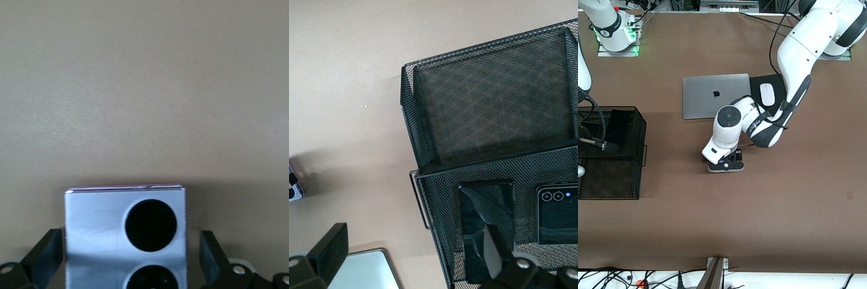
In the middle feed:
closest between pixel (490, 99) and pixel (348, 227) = Pixel (490, 99)
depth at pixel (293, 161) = 19 inches
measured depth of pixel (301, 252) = 21 inches
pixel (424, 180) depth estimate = 12 inches
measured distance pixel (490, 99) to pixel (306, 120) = 14 inches
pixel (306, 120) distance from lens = 17 inches
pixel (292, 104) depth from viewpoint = 17 inches
